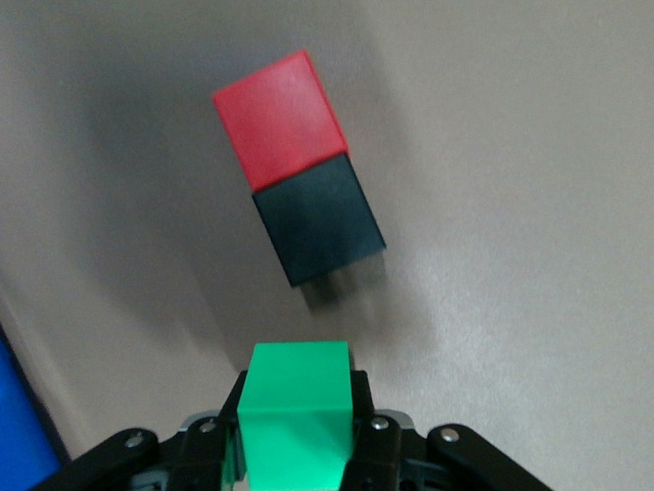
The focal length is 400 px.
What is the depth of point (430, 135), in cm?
15.8
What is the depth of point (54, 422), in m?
0.177
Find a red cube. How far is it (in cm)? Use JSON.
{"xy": [279, 119], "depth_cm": 12.2}
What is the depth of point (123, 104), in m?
0.166
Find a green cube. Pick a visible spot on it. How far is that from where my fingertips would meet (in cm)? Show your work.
Where the fingertips would meet: at (303, 391), depth ≈ 16.4 cm
Green cube: at (295, 430), depth ≈ 11.7 cm
Ahead = object depth - fingertip depth = 11.7 - 16.4 = -4.7 cm
Right of the fingertips ≈ 0.1 cm
Down from the fingertips ≈ -0.5 cm
Total distance = sqrt(ahead^2 + right^2 + down^2) = sqrt((-4.7)^2 + 0.1^2 + (-0.5)^2) = 4.7 cm
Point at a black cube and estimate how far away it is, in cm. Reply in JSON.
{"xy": [320, 224], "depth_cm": 12.7}
